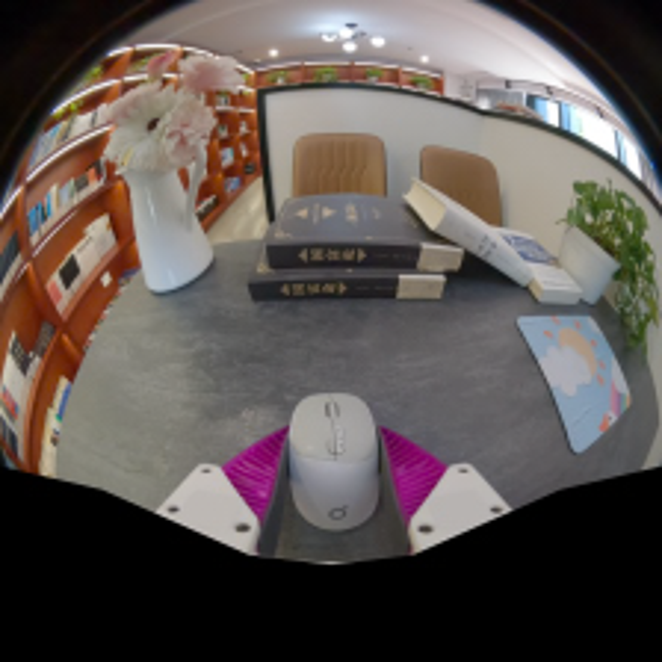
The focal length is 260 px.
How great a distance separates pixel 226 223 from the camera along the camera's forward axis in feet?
8.266

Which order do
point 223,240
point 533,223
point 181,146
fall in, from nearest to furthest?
1. point 181,146
2. point 533,223
3. point 223,240

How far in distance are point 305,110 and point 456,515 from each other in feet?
4.469

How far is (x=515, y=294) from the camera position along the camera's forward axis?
31.8 cm

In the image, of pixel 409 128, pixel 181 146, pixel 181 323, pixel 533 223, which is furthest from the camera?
pixel 409 128

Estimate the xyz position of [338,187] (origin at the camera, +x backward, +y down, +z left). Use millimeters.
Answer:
(-1027, -634, -30)

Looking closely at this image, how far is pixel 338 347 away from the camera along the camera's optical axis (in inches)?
10.11

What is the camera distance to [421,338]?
0.862ft

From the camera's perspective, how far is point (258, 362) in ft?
0.806

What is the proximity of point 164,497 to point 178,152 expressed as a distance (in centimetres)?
33.5

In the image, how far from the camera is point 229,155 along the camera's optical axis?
8.817 ft

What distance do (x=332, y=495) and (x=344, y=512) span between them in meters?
0.020

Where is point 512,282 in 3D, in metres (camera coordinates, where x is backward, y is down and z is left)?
(-0.340, -0.078, -0.295)

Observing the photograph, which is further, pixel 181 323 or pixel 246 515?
pixel 181 323

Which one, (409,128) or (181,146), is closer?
(181,146)

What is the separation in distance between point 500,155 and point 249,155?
13.496ft

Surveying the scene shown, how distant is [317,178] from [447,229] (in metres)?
0.929

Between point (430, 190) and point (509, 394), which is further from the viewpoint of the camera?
point (430, 190)

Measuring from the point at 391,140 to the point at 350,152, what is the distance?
0.260 meters

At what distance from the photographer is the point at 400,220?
1.049 feet

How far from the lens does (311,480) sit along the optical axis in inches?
4.57

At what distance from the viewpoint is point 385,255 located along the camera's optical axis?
0.285 meters

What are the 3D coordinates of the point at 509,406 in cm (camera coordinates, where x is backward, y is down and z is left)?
(-20.0, 7.4, -17.4)
